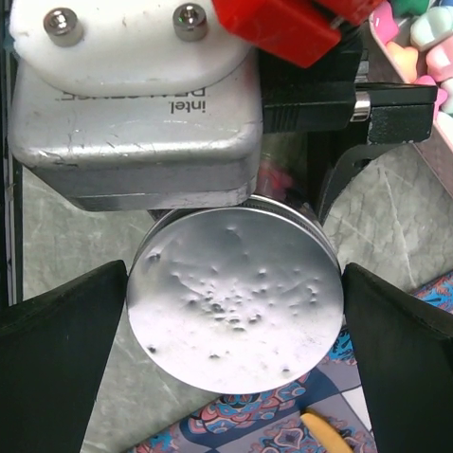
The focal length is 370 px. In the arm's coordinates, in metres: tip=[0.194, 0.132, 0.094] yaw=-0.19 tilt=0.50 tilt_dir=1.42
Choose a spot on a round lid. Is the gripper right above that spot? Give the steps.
Round lid: at (234, 296)
Going straight down, the gripper lands at: (230, 271)
Gap right in the image ≈ 0.003 m
Gap up in the image ≈ -0.003 m
Image right, in the arm's axes = (cos(yaw), sin(yaw)) = (cos(-0.19), sin(-0.19)) = (0.982, -0.189)
Image up, in the arm's axes = (-sin(yaw), cos(yaw)) = (0.189, 0.982)
Move = gap right · image right + gap up · image up = 0.003 · (0.982, -0.189) + (-0.003) · (0.189, 0.982) = (0.002, -0.004) m
Goal = tip + move = (0.194, 0.132) + (0.002, -0.004) = (0.196, 0.128) m
Distance to move = √(0.002² + (-0.004)²) = 0.004 m
Lined up (within 0.02 m)? 0.004 < 0.02, so yes
